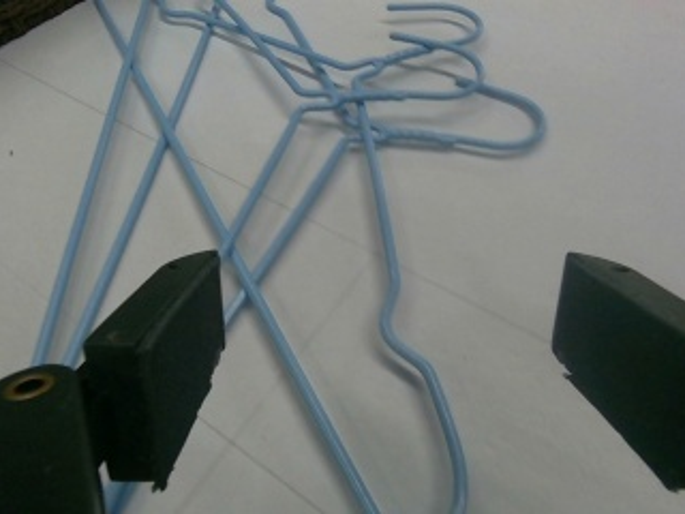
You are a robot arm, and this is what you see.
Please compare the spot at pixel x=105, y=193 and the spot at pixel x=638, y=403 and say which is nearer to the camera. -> spot at pixel x=638, y=403
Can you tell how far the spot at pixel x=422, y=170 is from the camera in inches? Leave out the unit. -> 8.8
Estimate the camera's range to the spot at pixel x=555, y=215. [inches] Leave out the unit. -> 8.1
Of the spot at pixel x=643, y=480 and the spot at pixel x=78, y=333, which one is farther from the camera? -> spot at pixel x=78, y=333
